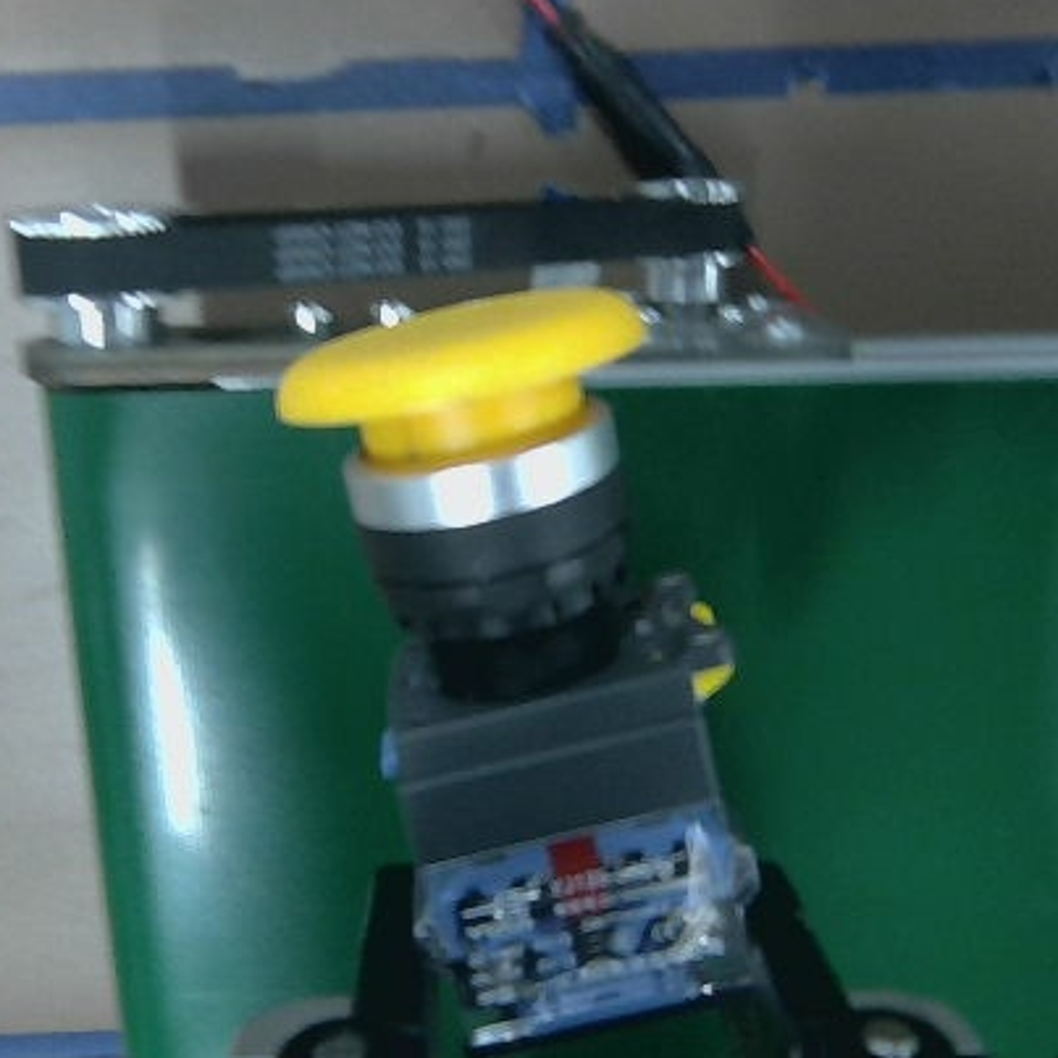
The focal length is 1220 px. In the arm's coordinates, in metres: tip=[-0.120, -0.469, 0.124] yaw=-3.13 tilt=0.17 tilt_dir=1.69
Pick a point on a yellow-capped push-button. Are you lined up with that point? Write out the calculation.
Yellow-capped push-button: pixel (468, 379)
Where the gripper would land: (574, 937)
Error right in the image: about -0.012 m
Error up in the image: about 0.076 m
Image right, in the arm's axes = (cos(yaw), sin(yaw)) = (cos(-3.13), sin(-3.13)) = (-1.000, -0.012)
Image up, in the arm's axes = (-sin(yaw), cos(yaw)) = (0.012, -1.000)
Move = error right * image right + error up * image up = -0.012 * (-1.000, -0.012) + 0.076 * (0.012, -1.000) = (0.013, -0.076) m
Goal = tip + move = (-0.120, -0.469) + (0.013, -0.076) = (-0.107, -0.545) m
Distance to move = sqrt(0.013^2 + (-0.076)^2) = 0.077 m
Lined up (within 0.02 m)? 0.077 >= 0.02, so no
